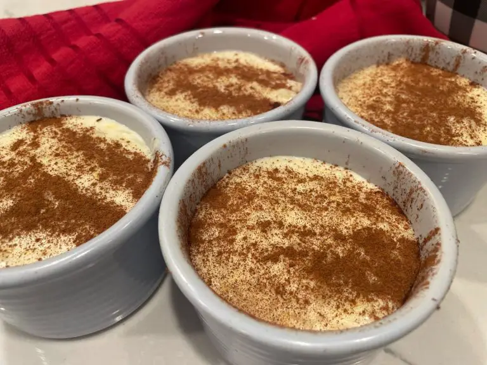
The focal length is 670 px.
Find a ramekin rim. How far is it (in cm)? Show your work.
Position in the image: (295, 336)
Endpoints: (161, 232), (445, 293)
Size in pixels = sqrt((445 - 161)^2 + (293 - 232)^2) = 290 px
True size ≈ 9.3 cm
Depth = focal length * true size / size in pixels = 670 * 9.3 / 290 = 21.5 cm
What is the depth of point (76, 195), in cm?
26.5
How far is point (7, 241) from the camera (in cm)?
25.0
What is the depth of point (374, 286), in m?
0.234
